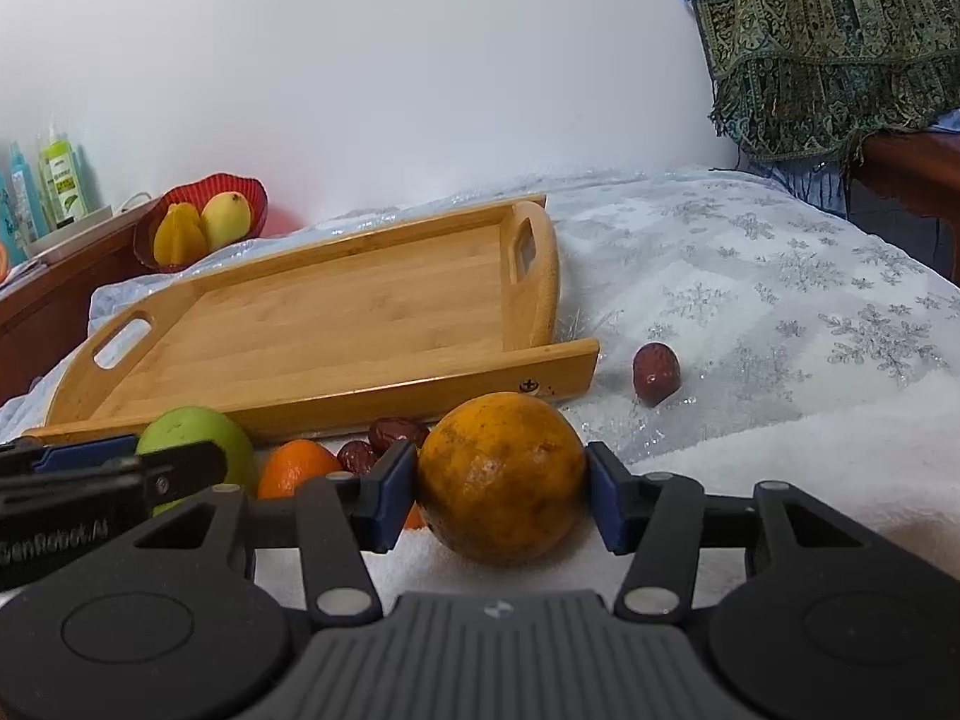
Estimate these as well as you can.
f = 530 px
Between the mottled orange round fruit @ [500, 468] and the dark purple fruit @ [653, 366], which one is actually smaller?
The dark purple fruit.
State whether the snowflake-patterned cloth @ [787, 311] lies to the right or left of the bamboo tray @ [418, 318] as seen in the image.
Right.
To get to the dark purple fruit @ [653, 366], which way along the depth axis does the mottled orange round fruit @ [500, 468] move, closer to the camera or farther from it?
Farther.
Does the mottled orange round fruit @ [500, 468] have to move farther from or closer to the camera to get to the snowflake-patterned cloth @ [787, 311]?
Farther.
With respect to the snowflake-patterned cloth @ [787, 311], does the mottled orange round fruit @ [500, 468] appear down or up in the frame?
Down.
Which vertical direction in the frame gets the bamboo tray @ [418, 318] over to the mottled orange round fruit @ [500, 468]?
Down.
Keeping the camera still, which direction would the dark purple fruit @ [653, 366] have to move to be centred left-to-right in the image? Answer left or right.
Left.
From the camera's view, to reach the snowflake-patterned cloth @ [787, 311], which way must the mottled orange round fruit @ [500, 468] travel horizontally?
Right.
